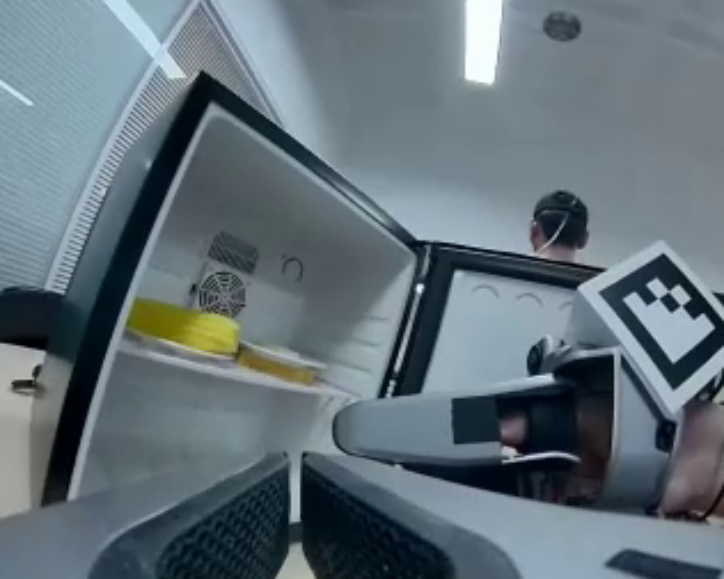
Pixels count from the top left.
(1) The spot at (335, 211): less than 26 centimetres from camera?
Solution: No.
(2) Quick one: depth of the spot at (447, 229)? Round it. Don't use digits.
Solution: Two hundred eighty-six centimetres.
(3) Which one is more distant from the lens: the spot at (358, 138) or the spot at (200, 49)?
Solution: The spot at (358, 138).
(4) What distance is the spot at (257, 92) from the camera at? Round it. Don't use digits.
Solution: One hundred eighty-four centimetres.
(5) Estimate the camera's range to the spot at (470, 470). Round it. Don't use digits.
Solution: Fourteen centimetres.
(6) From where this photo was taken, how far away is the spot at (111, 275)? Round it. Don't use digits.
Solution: Twenty-two centimetres.
